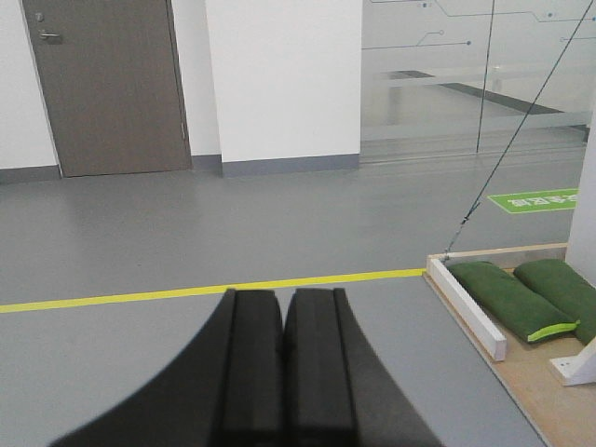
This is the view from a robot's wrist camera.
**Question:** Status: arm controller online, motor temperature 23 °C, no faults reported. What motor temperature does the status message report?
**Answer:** The motor temperature is reported as 23 °C.

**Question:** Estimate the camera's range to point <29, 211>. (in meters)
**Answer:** roughly 2.72 meters

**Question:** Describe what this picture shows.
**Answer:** A black gripper points into a room with a grey floor crossed by a yellow line, with a brown door and white walls at the back and dark green bags in a wooden frame on the right.

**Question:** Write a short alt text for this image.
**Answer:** Black gripper above a grey floor with a yellow line, facing a brown door and green bags in a wooden frame.

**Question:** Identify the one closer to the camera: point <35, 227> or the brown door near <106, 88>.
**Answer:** point <35, 227>

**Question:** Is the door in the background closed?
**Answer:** Yes, the door is closed.

